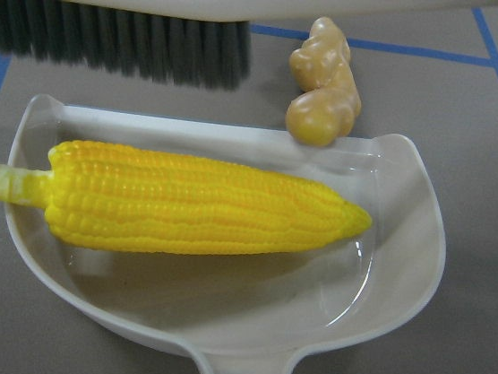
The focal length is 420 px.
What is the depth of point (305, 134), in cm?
26.7
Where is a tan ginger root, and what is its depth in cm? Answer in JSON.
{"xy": [321, 116], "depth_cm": 26.4}
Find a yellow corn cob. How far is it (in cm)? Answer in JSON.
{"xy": [110, 196], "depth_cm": 17.9}
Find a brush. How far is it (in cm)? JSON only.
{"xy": [193, 42], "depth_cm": 16.4}
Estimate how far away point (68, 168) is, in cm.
17.6
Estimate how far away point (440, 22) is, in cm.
37.5
